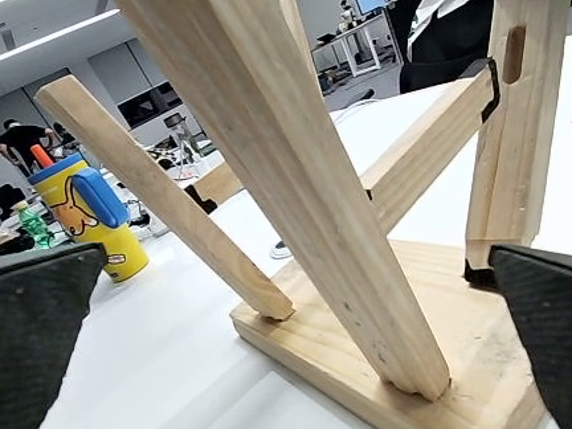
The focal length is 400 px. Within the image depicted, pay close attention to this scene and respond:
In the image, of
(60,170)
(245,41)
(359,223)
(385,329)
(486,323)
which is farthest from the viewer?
(60,170)

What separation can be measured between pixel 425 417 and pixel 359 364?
0.053m

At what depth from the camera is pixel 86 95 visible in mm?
230

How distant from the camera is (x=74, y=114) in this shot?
225 mm

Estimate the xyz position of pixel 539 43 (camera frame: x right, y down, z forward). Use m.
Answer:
(0.134, -0.090, 0.214)

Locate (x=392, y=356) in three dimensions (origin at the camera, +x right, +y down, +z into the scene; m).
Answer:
(0.046, 0.061, 0.170)

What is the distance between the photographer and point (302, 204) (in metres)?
0.120

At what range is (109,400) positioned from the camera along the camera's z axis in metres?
0.368

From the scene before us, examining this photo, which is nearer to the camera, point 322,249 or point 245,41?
point 245,41

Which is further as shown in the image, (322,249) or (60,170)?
(60,170)

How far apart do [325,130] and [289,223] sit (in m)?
0.038

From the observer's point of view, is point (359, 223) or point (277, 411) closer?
point (359, 223)

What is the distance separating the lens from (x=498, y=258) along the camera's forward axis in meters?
0.089

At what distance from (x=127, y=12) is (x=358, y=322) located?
13.0 cm

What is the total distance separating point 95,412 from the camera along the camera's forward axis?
35.9 centimetres

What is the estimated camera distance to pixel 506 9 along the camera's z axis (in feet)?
0.738

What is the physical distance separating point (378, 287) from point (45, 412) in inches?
4.01

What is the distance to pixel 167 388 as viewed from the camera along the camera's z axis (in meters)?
0.338

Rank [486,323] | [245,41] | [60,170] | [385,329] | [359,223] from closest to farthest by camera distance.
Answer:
[245,41]
[359,223]
[385,329]
[486,323]
[60,170]

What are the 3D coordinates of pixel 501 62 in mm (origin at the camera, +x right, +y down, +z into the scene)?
(120, -85, 227)

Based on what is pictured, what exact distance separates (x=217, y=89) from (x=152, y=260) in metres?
0.637

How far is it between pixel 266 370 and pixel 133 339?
0.223m

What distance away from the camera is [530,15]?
8.53 inches
